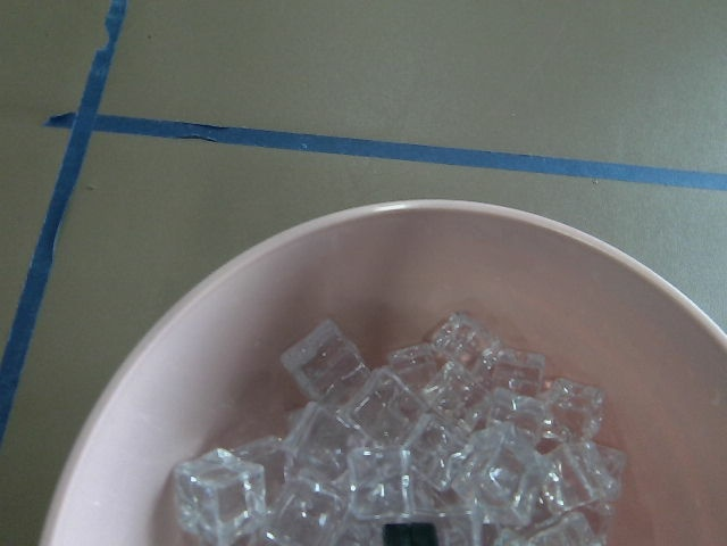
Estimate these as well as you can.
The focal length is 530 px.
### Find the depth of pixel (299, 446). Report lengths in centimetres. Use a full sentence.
In this image, the depth of pixel (299, 446) is roughly 18.7cm.

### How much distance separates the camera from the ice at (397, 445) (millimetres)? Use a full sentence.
Measured from the camera, the ice at (397, 445) is 188mm away.

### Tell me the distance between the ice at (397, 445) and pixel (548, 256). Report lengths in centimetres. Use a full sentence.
Going straight from the ice at (397, 445) to pixel (548, 256) covers 8.4cm.

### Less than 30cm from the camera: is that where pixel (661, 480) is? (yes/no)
yes

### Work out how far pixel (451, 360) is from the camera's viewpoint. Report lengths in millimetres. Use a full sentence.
Pixel (451, 360) is at a depth of 206mm.

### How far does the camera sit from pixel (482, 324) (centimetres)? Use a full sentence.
The camera is separated from pixel (482, 324) by 20.9cm.

